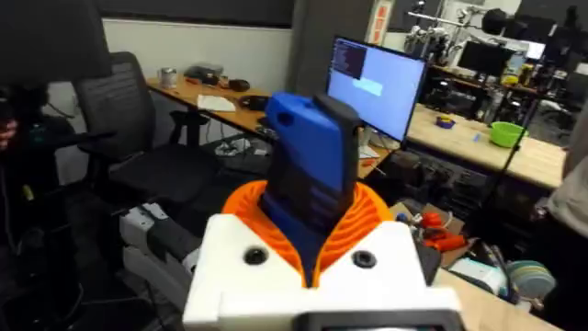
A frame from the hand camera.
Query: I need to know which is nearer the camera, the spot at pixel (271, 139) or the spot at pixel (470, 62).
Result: That would be the spot at pixel (271, 139).
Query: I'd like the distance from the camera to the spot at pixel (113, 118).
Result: Around 1.74 m.
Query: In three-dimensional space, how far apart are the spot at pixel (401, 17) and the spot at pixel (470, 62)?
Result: Just about 1.44 m.
